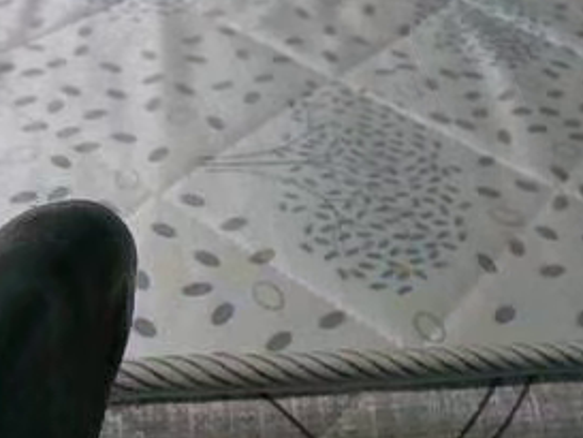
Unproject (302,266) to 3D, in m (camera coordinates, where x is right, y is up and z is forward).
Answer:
(0.004, -0.015, 0.270)

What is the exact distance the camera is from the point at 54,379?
0.256 ft

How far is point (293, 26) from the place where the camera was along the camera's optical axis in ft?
1.23

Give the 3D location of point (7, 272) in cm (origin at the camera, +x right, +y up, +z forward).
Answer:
(-2.5, -0.5, 8.0)

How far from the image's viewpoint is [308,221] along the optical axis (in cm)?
28.5

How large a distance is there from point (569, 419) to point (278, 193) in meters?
0.12

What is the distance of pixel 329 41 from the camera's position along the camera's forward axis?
1.212 feet

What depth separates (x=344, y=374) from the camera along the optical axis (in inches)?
9.59

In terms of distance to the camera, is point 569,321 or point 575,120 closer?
point 569,321

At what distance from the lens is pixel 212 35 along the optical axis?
36.2 centimetres

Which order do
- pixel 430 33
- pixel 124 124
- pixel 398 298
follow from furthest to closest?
pixel 430 33 → pixel 124 124 → pixel 398 298

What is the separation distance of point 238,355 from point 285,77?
0.14m

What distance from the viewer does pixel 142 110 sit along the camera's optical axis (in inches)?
12.57

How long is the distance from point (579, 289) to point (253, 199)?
110 mm

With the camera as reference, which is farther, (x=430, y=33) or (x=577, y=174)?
(x=430, y=33)

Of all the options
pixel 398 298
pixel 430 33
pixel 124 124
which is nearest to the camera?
pixel 398 298

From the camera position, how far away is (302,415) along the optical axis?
0.780 feet

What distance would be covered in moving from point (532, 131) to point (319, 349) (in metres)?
0.14

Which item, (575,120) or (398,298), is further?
(575,120)

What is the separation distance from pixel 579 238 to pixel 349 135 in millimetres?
91

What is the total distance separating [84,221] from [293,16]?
303 millimetres

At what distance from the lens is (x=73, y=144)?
301 mm

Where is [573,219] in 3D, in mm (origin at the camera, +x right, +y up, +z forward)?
(100, 0, 301)
